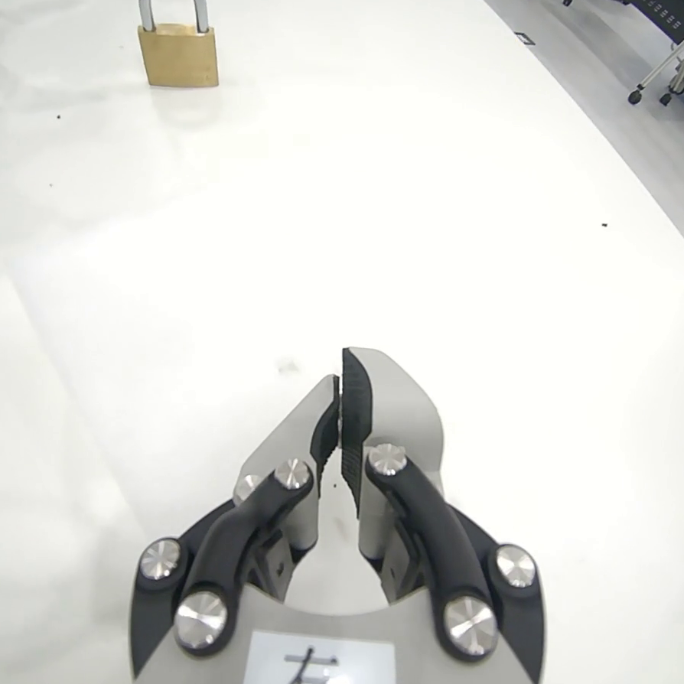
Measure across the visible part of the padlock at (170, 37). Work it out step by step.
True span ≈ 4.6 cm
Edge pixels: (138, 37), (215, 37)
Apparent span = 215 - 138 = 77 px
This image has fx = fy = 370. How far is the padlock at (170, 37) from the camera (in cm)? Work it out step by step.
Distance from the camera = focal length * true span / apparent span = 370 * 4.6 / 77 = 22.1 cm
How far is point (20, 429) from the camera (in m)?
0.152
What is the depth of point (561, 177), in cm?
26.4
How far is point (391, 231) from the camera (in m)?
0.220
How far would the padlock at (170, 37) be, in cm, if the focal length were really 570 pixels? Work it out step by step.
Distance from the camera = focal length * true span / apparent span = 570 * 4.6 / 77 = 34.1 cm
